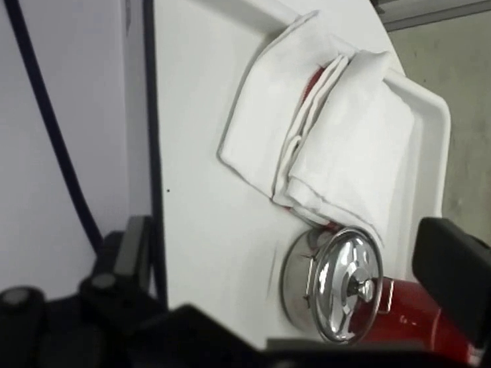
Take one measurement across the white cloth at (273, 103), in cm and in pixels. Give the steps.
True size ~ 13.3 cm
Endpoints: (240, 176), (317, 12)
Size in pixels = sqrt((317 - 240)**2 + (176 - 12)**2) = 181 px
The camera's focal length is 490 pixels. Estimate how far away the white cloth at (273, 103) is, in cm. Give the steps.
Distance from the camera = focal length * true size / size in pixels = 490 * 13.3 / 181 = 36.0 cm
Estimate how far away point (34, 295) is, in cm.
10.9
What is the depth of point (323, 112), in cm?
39.3
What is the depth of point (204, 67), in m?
0.340
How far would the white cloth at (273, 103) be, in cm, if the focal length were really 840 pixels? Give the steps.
Distance from the camera = focal length * true size / size in pixels = 840 * 13.3 / 181 = 61.7 cm
